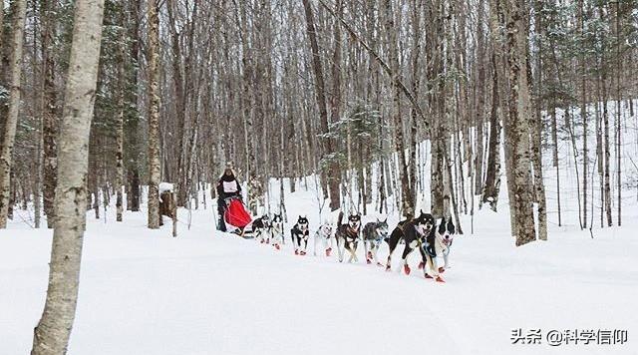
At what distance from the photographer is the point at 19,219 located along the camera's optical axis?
75.5ft

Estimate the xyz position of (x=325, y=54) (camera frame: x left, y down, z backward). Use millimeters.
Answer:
(-330, -6275, -25516)

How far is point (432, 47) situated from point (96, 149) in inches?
567

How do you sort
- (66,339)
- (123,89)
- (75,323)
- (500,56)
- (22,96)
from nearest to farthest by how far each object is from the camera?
(66,339) → (75,323) → (500,56) → (123,89) → (22,96)

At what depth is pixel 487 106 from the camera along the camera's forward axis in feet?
122

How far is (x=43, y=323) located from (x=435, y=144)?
11.1m

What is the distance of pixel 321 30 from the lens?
81.9 feet

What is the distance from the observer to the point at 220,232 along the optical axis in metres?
14.0

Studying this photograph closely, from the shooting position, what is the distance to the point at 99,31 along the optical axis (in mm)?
3369

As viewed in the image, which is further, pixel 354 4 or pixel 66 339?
pixel 354 4

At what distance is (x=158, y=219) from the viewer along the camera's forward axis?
44.8ft

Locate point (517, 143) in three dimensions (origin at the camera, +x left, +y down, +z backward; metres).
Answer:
(-4.15, -0.72, -10.45)

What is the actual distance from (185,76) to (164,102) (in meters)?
24.5

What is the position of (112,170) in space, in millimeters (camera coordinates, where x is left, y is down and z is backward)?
(12551, -454, -30375)

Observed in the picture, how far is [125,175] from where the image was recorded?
3281cm

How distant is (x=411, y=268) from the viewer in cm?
859

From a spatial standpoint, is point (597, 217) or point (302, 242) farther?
point (597, 217)

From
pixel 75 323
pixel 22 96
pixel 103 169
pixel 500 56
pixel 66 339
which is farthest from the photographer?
pixel 103 169

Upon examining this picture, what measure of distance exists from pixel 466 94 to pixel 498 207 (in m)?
6.62

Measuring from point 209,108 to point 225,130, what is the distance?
57.4 ft

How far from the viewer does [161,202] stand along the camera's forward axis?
16844mm

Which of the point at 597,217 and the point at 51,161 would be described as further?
the point at 597,217

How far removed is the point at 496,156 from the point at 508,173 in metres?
7.34
